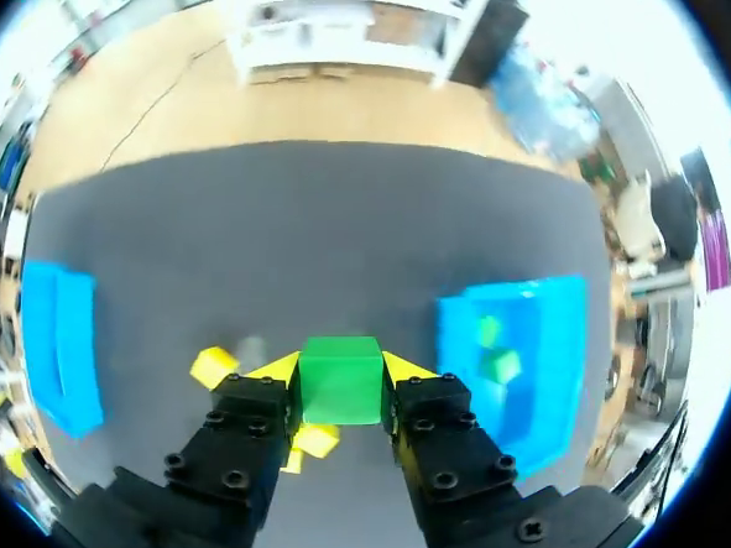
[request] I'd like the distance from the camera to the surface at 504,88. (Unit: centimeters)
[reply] About 111.6 cm.
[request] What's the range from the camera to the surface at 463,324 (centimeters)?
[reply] About 21.3 cm.
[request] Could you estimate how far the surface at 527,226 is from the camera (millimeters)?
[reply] About 294 mm.
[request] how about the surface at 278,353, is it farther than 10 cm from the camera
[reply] Yes.
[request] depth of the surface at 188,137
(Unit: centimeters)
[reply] About 100.2 cm.
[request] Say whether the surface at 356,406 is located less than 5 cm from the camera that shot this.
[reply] No.
